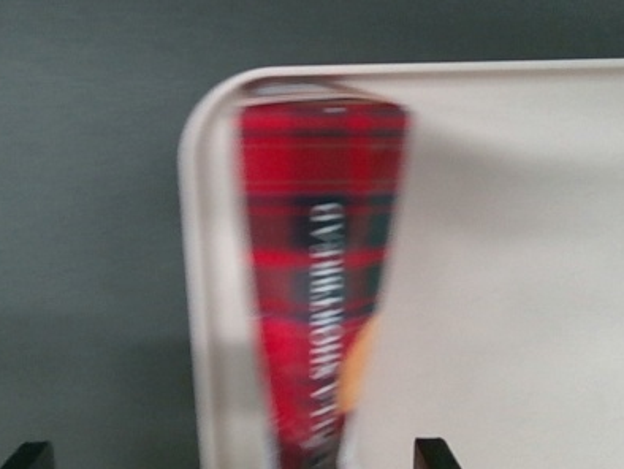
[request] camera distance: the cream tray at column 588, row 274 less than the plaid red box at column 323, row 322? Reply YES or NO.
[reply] NO
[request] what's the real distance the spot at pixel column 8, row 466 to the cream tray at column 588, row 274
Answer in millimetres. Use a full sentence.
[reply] The distance of the spot at pixel column 8, row 466 from the cream tray at column 588, row 274 is about 233 millimetres.
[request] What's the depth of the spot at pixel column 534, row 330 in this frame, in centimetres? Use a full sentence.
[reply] From the lens, the spot at pixel column 534, row 330 is about 27.1 centimetres away.
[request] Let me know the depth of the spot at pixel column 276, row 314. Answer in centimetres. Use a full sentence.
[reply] The spot at pixel column 276, row 314 appears at a camera distance of 13.9 centimetres.
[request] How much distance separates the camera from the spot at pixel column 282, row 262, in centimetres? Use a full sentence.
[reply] The spot at pixel column 282, row 262 has a depth from the camera of 13.5 centimetres.
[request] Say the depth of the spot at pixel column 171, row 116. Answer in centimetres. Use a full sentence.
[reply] The camera is separated from the spot at pixel column 171, row 116 by 23.2 centimetres.
